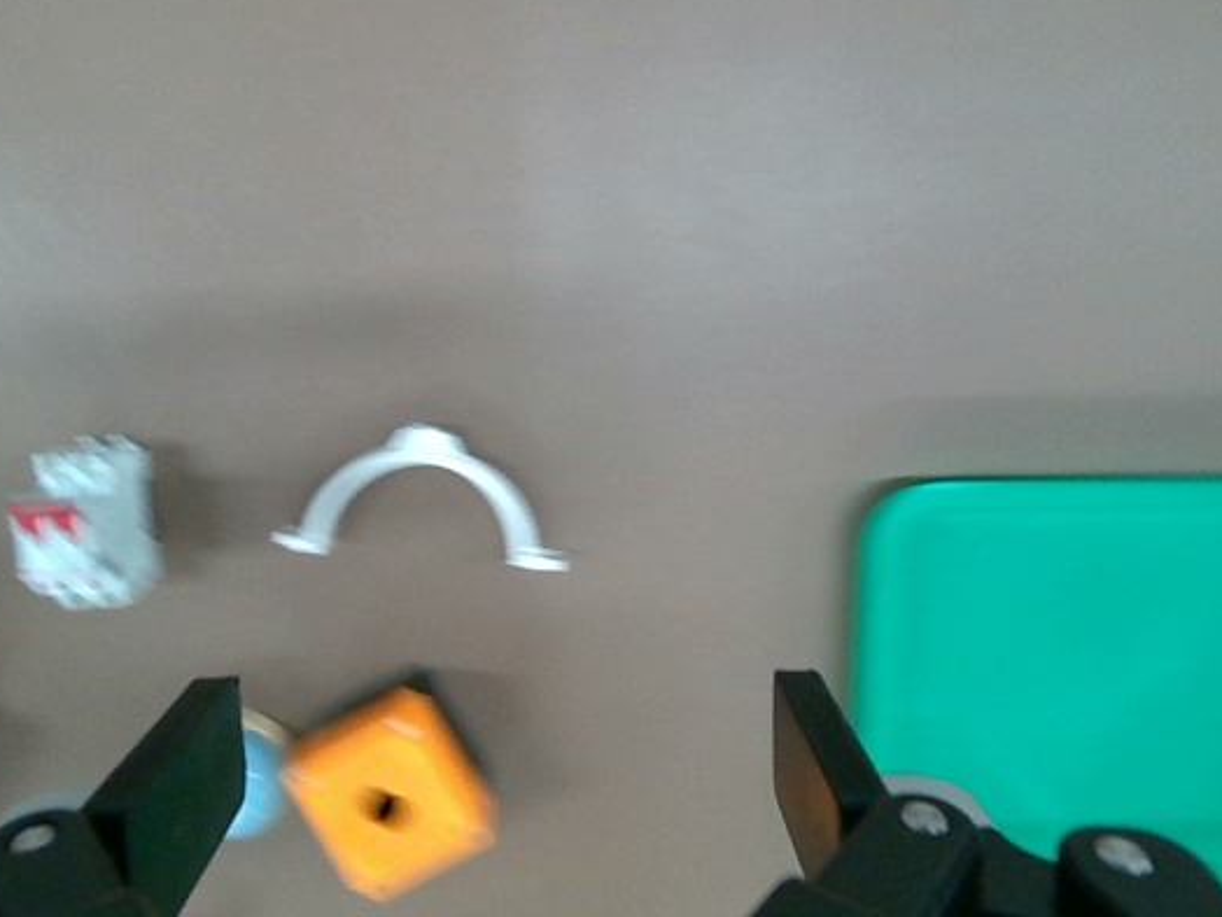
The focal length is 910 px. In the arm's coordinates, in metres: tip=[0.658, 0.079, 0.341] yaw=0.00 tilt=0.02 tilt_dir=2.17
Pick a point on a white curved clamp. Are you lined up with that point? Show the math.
White curved clamp: pixel (418, 444)
Spot straight below the gripper: (548, 405)
Error right in the picture ≈ -0.072 m
Error up in the picture ≈ -0.018 m
Picture right, in the arm's axes = (cos(yaw), sin(yaw)) = (cos(0.00), sin(0.00)) = (1.000, 0.000)
Picture up, in the arm's axes = (-sin(yaw), cos(yaw)) = (0.000, 1.000)
Move = error right × picture right + error up × picture up = -0.072 × (1.000, 0.000) + (-0.018) × (0.000, 1.000) = (-0.072, -0.018) m
Goal = tip + move = (0.658, 0.079) + (-0.072, -0.018) = (0.586, 0.061) m
Length of the move = √((-0.072)² + (-0.018)²) = 0.074 m
Lined up (within 0.02 m)? 0.074 ≥ 0.02, so no
